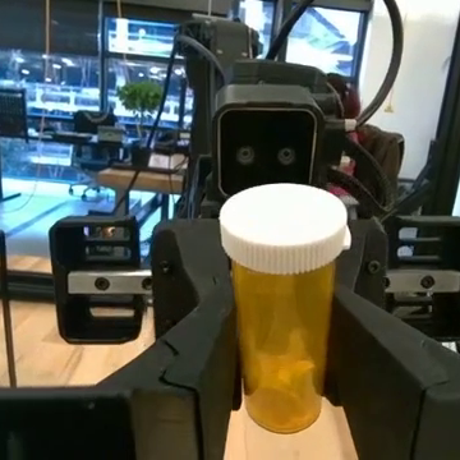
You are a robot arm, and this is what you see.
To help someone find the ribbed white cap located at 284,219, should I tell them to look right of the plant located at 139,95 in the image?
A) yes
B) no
A
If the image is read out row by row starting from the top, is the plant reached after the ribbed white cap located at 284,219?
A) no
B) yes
A
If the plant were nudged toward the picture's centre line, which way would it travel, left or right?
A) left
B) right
B
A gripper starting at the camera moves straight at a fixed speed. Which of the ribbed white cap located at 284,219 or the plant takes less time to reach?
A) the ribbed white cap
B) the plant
A
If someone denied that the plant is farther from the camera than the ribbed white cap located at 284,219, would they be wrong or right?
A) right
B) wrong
B
